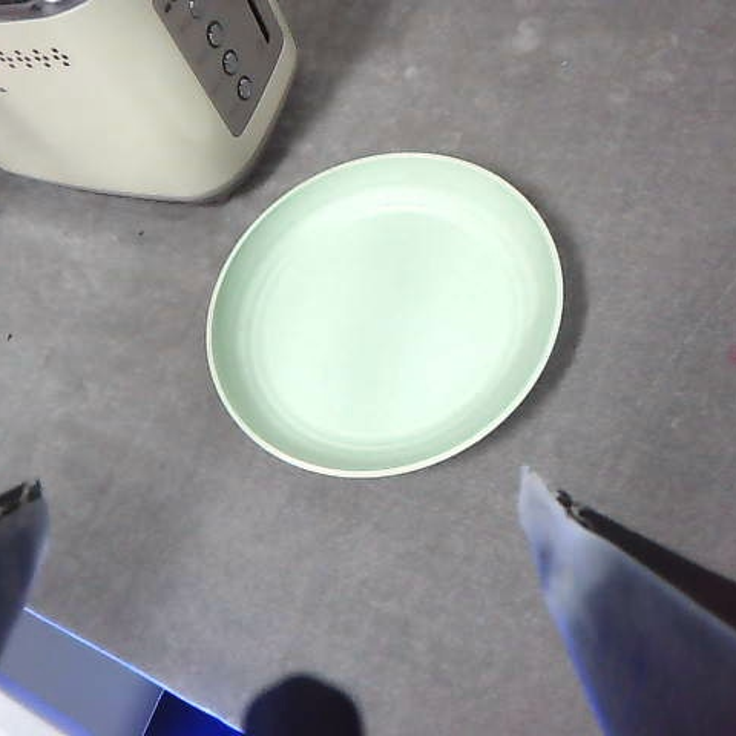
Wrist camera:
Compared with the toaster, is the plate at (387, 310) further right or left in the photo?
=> Right
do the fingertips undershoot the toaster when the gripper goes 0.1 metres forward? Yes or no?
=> Yes
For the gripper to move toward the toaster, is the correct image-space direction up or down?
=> Up
